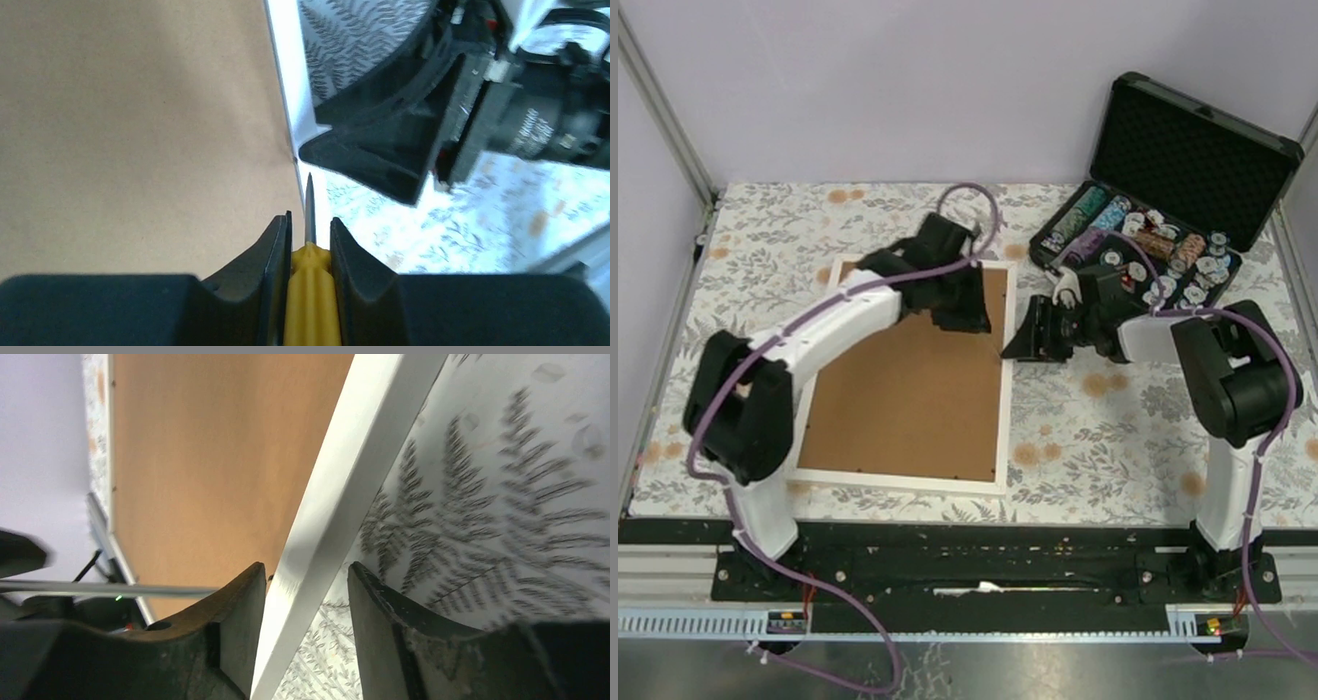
| measured depth of the screwdriver seen at (309, 272) | 104 mm |
| nearer the camera, the surface at (461, 80) or the surface at (185, 221) | The surface at (461, 80) |
| the surface at (15, 98) depth | 174 mm |
| the surface at (544, 242) distance to camera | 437 mm |
| depth to the surface at (304, 173) | 245 mm |
| point-to-point distance the surface at (544, 242)–the surface at (331, 152) | 387 mm |
| range to the surface at (89, 65) | 181 mm |
| sensor-to-surface at (331, 152) distance | 211 mm |
